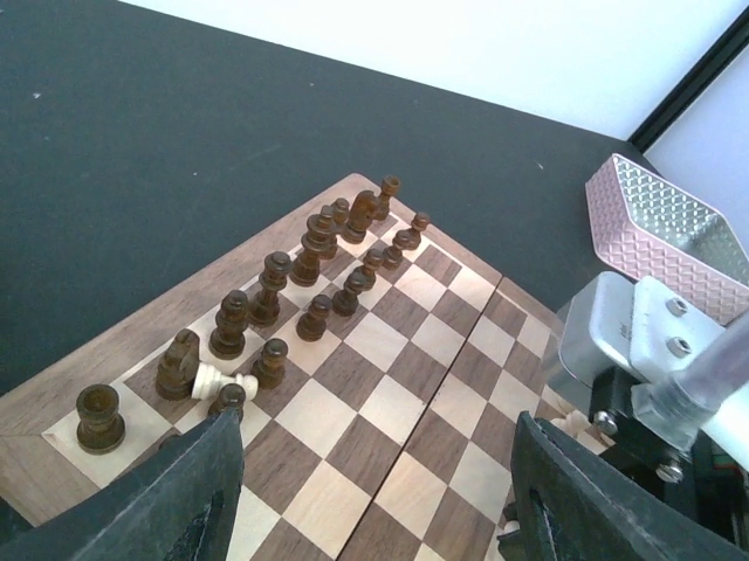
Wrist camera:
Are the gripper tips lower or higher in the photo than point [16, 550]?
higher
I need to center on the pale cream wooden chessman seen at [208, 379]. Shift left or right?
left
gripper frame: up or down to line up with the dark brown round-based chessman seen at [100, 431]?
down
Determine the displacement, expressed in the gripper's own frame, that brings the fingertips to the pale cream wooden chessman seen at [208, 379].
left 7.5 cm / down 5.2 cm / forward 8.8 cm
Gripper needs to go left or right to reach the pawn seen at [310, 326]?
left
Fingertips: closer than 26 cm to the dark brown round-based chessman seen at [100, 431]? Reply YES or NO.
YES
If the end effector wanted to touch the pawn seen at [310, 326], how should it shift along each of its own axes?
left 3.7 cm / down 5.4 cm / forward 13.6 cm
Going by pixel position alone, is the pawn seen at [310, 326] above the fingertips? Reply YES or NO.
YES
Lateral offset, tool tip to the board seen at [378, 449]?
left 0.1 cm
